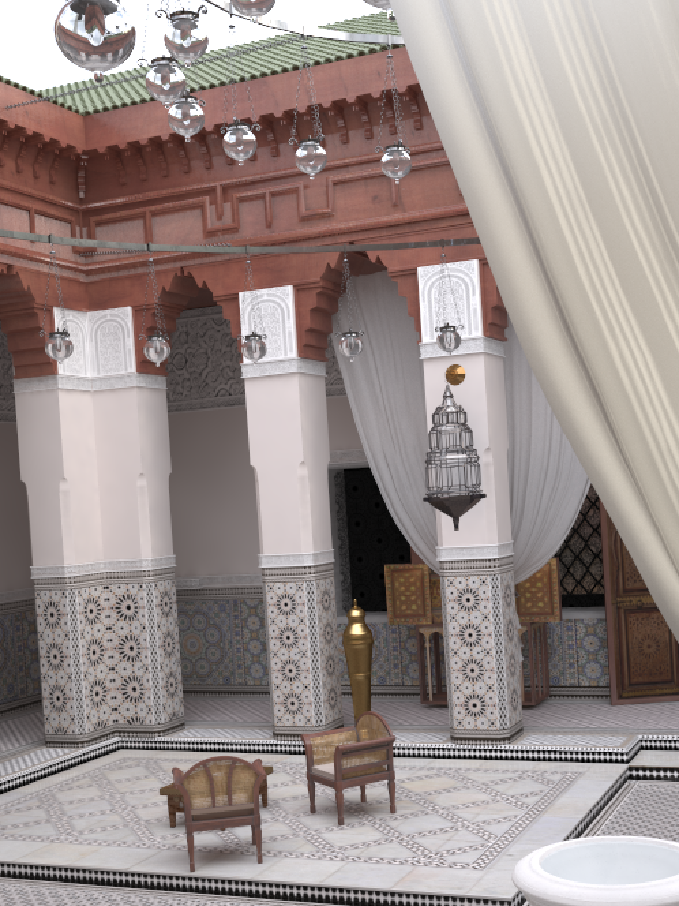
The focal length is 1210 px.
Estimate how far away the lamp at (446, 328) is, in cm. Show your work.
Endpoints: (440, 243), (457, 347)
Real span ≈ 33.8 cm
Span in the image = √((457 − 440)² + (347 − 243)²) = 105 px
Distance = focal length × real span / span in the image = 1210 × 33.8 / 105 = 389.5 cm
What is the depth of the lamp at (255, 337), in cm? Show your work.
Endpoints: (248, 247), (259, 362)
Real span ≈ 36.1 cm
Span in the image = √((259 − 248)² + (362 − 247)²) = 116 px
Distance = focal length × real span / span in the image = 1210 × 36.1 / 116 = 376.6 cm
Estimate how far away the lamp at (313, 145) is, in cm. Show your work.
Endpoints: (298, 33), (321, 171)
Real span ≈ 34.4 cm
Span in the image = √((321 − 298)² + (171 − 33)²) = 140 px
Distance = focal length × real span / span in the image = 1210 × 34.4 / 140 = 297.3 cm
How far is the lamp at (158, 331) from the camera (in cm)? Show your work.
Endpoints: (151, 249), (151, 362)
Real span ≈ 34.2 cm
Span in the image = 362 − 249 = 113 px
Distance = focal length × real span / span in the image = 1210 × 34.2 / 113 = 366.2 cm
